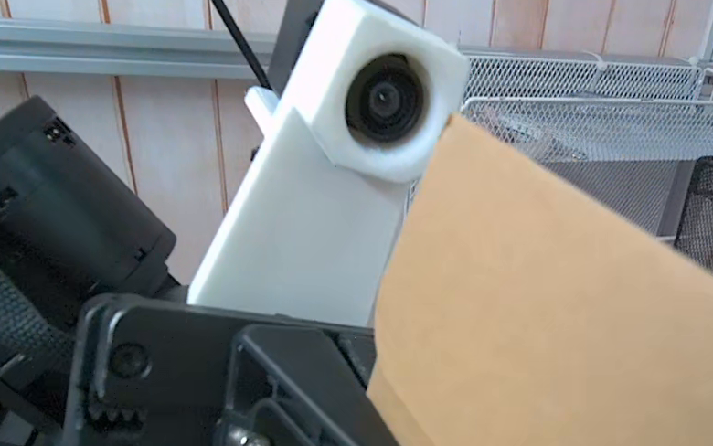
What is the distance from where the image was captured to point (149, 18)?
555 mm

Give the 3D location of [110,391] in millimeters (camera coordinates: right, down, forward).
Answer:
(-50, 34, 135)

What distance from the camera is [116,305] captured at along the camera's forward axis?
0.136 meters

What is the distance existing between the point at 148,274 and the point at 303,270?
67mm

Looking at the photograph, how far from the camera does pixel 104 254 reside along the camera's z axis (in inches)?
7.85

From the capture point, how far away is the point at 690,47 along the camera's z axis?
66.5cm

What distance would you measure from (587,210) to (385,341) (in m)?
0.056

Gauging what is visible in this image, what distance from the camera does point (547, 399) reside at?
0.079 metres

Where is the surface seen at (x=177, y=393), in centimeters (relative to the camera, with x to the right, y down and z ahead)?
(-3.8, 3.6, 14.0)

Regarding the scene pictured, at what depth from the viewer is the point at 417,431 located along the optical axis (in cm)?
10.7

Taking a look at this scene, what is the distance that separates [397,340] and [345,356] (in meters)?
0.026

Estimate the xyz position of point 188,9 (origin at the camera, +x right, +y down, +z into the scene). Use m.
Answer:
(-0.127, -0.152, 0.559)

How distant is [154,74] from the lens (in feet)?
1.767

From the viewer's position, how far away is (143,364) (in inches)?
5.47

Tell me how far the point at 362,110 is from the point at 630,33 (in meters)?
0.600

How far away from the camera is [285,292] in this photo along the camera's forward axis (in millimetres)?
162

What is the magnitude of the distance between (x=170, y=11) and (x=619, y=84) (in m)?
0.413
